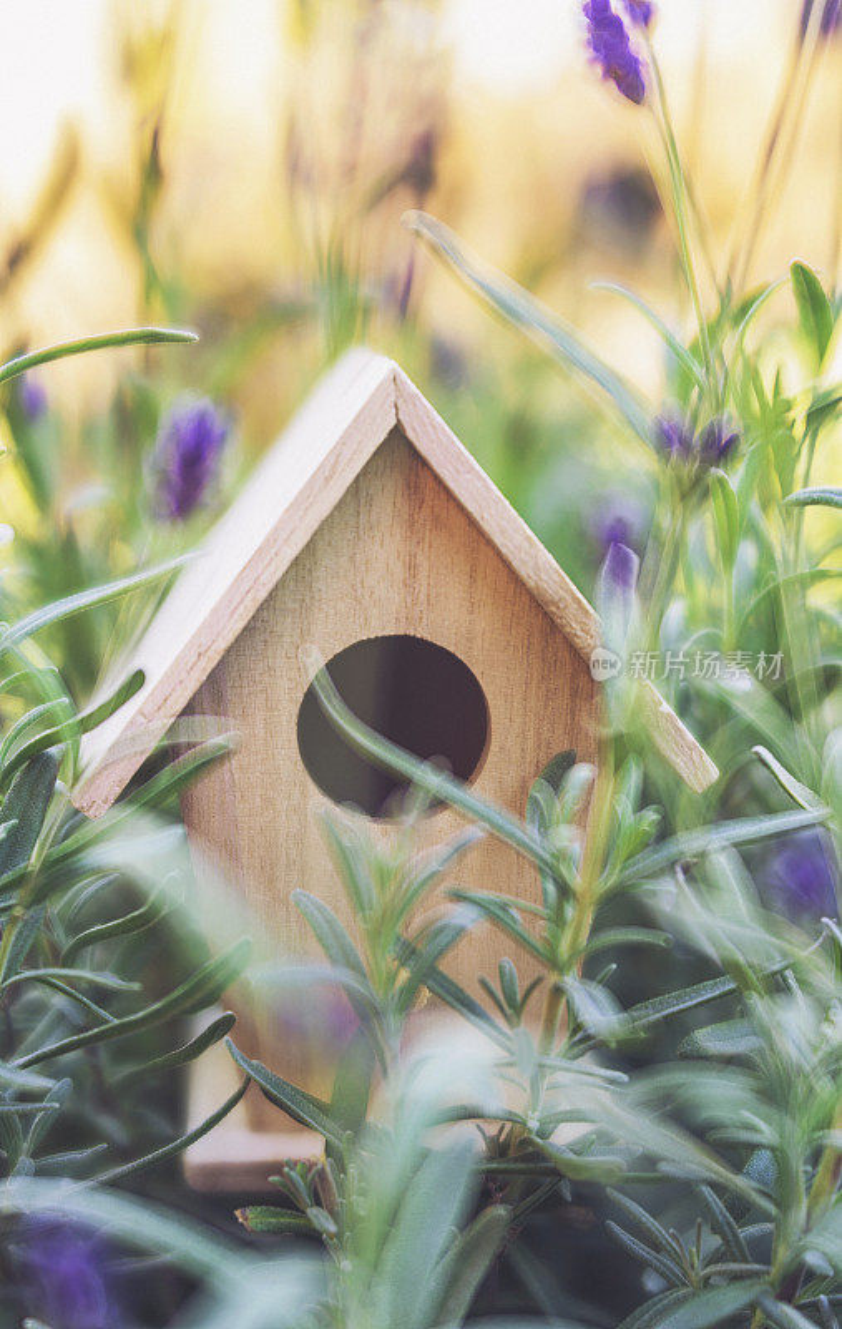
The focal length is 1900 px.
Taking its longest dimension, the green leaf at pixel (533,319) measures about 1.7 in.
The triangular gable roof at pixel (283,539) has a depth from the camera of 10.3 in.
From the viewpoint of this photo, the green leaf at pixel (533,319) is 9.8 in away.
